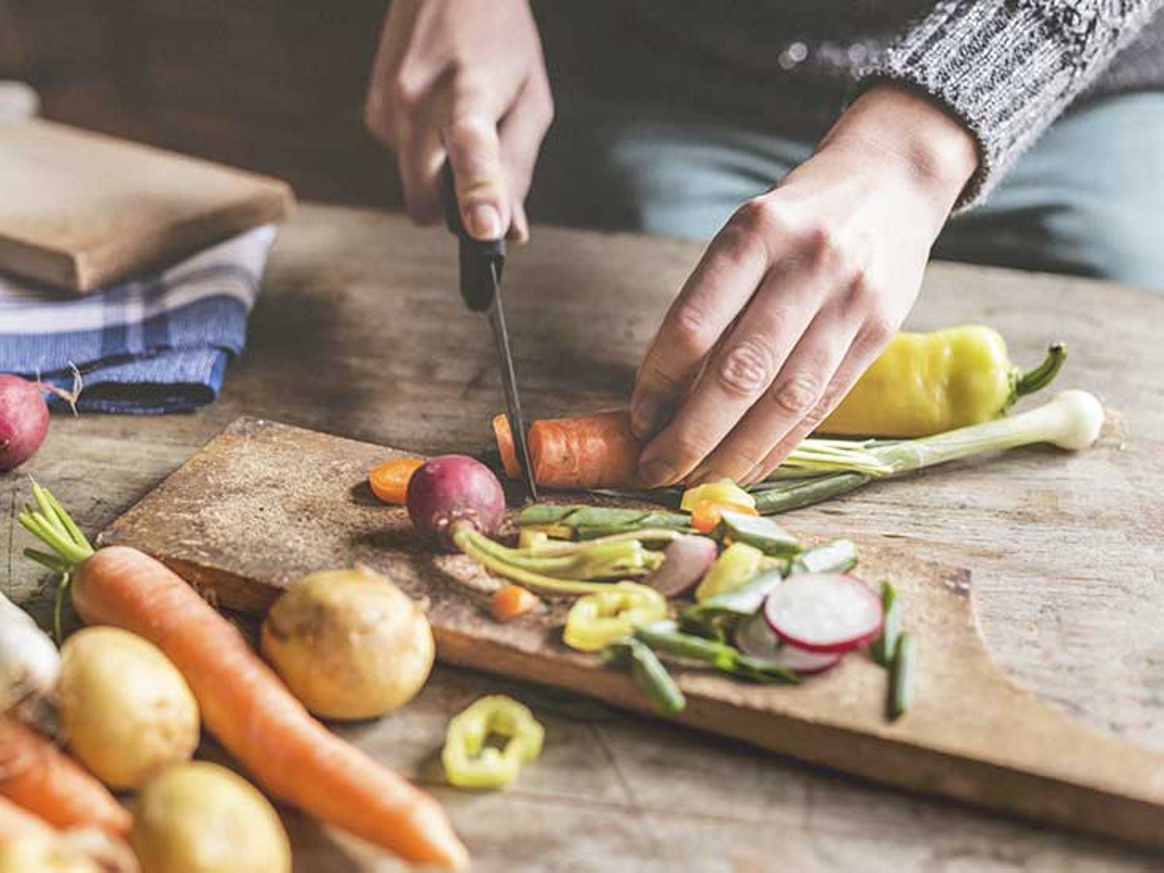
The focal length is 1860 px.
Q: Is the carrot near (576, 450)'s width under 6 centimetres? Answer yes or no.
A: Yes.
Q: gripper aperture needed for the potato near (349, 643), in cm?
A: Width-wise, the potato near (349, 643) comes in at 5.4 centimetres.
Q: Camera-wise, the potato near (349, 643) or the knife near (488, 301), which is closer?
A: Out of the potato near (349, 643) and the knife near (488, 301), closest to the camera is the potato.
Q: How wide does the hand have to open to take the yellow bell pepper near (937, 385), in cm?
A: The span of the yellow bell pepper near (937, 385) from edge to edge is 4.4 centimetres.
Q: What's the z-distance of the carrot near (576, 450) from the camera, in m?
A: From the lens, the carrot near (576, 450) is about 0.773 metres away.
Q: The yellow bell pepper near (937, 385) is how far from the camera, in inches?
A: The depth of the yellow bell pepper near (937, 385) is 32.6 inches.
